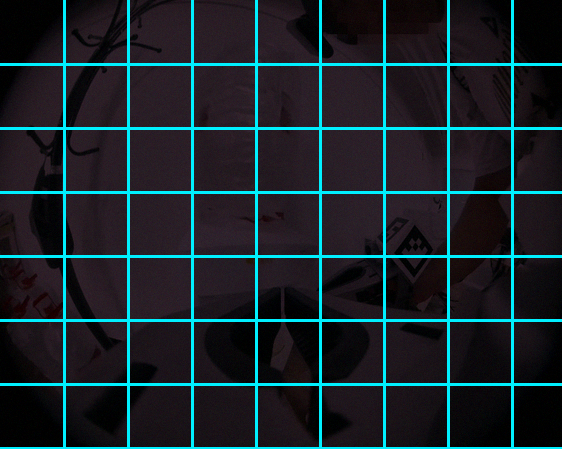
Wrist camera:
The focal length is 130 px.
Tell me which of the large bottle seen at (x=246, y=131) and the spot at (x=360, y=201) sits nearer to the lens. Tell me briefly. Going with the large bottle seen at (x=246, y=131).
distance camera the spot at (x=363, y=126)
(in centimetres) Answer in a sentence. I'd say 73.5 centimeters.
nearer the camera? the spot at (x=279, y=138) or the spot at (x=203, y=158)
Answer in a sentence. The spot at (x=203, y=158) sits closer.
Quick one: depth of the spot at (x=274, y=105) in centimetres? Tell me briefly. Somewhere near 23.5 centimeters.
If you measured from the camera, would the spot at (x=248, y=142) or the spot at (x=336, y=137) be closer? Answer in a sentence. That would be the spot at (x=248, y=142).
